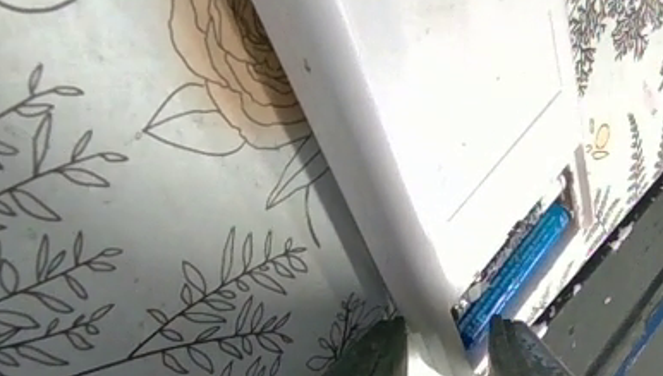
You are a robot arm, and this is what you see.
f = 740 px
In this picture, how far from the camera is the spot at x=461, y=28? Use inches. Approximately 4.4 in.
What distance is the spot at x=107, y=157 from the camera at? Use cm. I'd estimate 9.9 cm.
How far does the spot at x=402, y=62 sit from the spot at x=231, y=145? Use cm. Estimated: 2.8 cm.
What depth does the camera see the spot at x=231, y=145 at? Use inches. 4.4 in from the camera.
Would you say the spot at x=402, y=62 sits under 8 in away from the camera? Yes
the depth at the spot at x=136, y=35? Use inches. The depth is 3.8 in.
